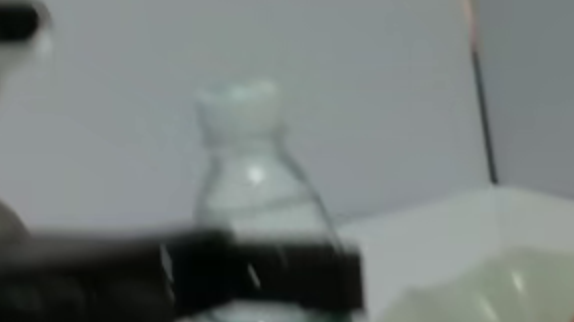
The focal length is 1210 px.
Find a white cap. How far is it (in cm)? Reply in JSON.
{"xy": [237, 111], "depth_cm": 43.6}
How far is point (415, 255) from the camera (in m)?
0.839
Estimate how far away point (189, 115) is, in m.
0.927
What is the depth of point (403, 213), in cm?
96.6
